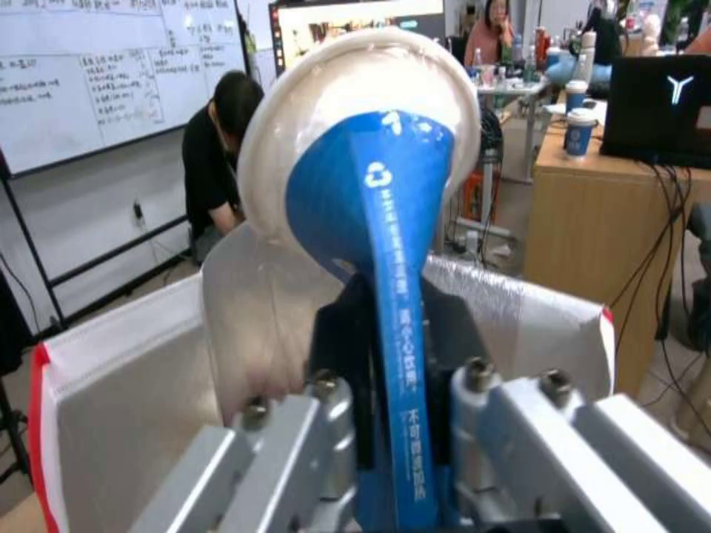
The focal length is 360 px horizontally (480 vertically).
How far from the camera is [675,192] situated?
3.619 ft

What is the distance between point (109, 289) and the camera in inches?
92.34

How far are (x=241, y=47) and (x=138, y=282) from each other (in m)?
1.442

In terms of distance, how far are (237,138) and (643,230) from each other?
1.473m

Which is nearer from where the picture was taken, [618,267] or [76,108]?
[618,267]

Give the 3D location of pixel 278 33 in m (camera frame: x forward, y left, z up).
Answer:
(1.148, 0.244, 0.566)

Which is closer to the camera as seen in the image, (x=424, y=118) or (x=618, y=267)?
(x=424, y=118)

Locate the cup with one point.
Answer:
(369, 194)

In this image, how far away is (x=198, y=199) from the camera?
161.3 cm

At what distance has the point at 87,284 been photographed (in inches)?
88.21

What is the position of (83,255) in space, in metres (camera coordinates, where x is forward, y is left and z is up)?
(2.211, 1.678, 0.064)

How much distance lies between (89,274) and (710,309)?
131.40 inches

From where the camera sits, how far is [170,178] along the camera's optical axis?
8.405 feet

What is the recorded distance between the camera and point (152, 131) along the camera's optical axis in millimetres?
2216

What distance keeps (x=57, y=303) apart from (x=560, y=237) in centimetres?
251.3

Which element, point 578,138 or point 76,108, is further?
point 76,108

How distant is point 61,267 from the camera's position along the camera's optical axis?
2.127 metres

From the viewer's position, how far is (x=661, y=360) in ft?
5.487
